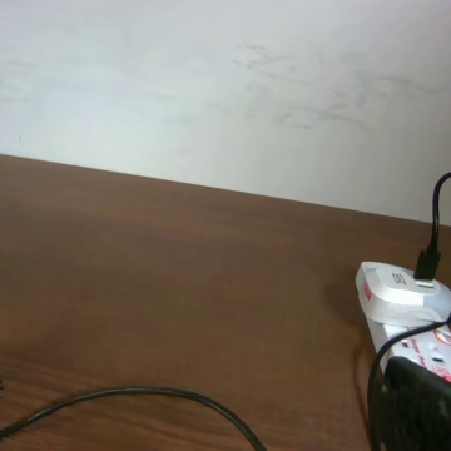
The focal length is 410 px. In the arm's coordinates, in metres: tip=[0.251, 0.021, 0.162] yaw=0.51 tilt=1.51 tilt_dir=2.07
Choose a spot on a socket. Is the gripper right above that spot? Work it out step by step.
Socket: pixel (425, 345)
Where the gripper would land: below the image
Error right in the image ≈ 0.207 m
Error up in the image ≈ 0.178 m
Image right, in the arm's axes = (cos(yaw), sin(yaw)) = (cos(0.51), sin(0.51)) = (0.873, 0.488)
Image up, in the arm's axes = (-sin(yaw), cos(yaw)) = (-0.488, 0.873)
Move = error right * image right + error up * image up = 0.207 * (0.873, 0.488) + 0.178 * (-0.488, 0.873) = (0.094, 0.256) m
New position = tip + move = (0.251, 0.021) + (0.094, 0.256) = (0.345, 0.277) m
Distance to move = sqrt(0.094^2 + 0.256^2) = 0.273 m
Lined up (within 0.02 m)? 0.273 >= 0.02, so no
